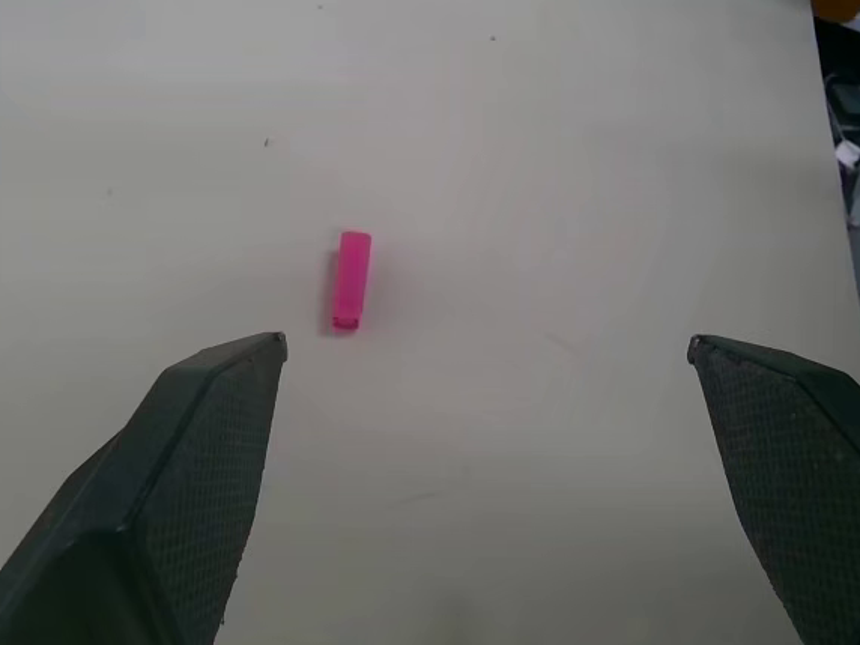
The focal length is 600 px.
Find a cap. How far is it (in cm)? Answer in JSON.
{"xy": [354, 278], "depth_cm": 18.0}
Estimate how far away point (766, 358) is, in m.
0.08
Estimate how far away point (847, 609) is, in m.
0.06
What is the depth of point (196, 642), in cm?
6.6
